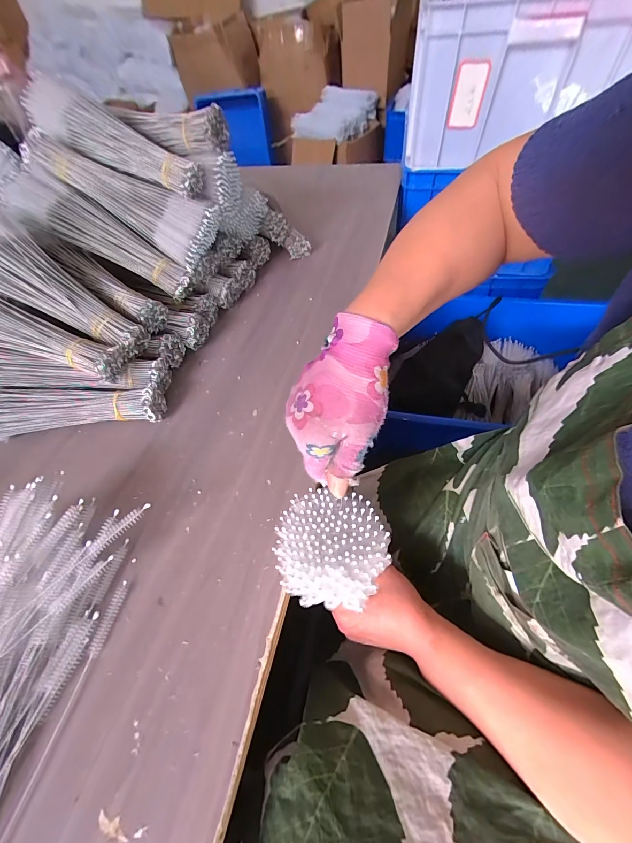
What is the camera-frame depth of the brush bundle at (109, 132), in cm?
46.7
